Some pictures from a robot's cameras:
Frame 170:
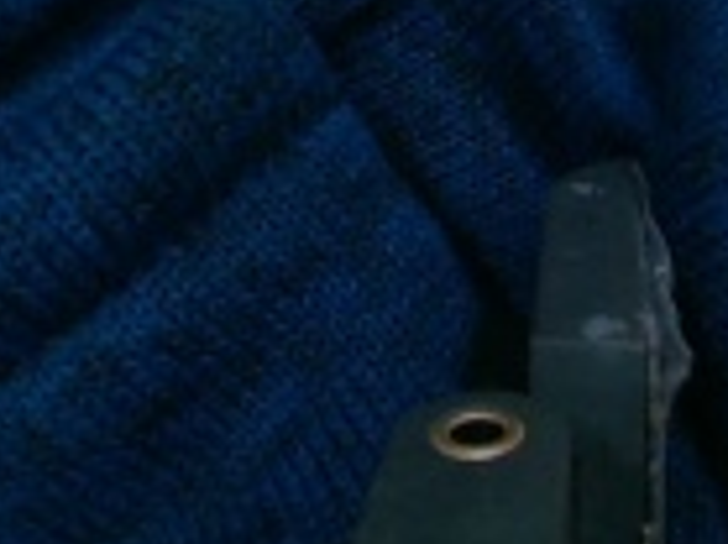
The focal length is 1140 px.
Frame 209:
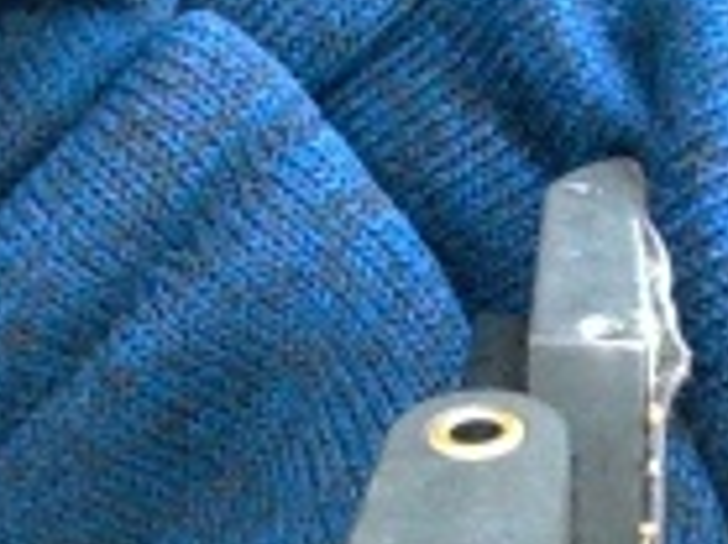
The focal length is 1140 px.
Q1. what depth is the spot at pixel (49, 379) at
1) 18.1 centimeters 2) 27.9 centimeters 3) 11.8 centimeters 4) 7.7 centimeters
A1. 3

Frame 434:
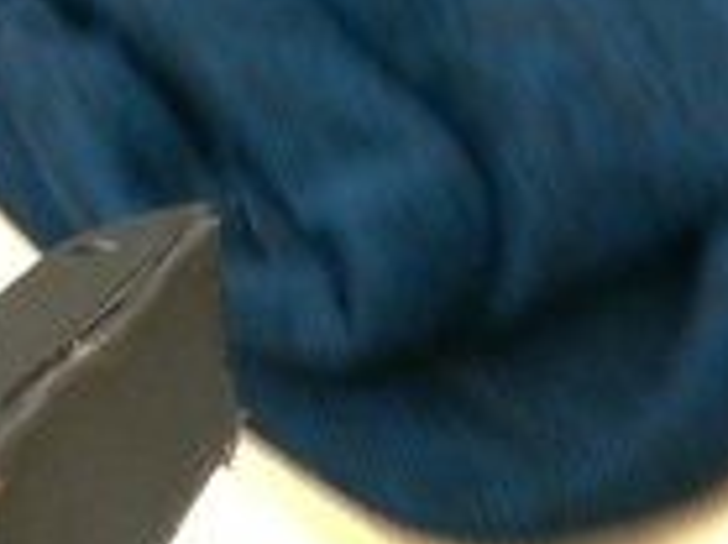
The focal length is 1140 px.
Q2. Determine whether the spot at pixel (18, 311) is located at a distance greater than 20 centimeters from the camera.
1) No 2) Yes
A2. 1

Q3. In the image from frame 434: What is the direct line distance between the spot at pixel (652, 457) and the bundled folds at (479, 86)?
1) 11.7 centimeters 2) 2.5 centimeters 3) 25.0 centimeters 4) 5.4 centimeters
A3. 4

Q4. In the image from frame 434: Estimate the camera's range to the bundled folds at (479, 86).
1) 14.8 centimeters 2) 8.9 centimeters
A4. 1

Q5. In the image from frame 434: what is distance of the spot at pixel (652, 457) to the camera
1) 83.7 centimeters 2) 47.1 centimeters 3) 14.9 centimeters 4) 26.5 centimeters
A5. 3

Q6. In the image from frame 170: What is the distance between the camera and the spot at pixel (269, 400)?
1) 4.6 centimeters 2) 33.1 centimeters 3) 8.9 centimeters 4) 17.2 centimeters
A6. 3

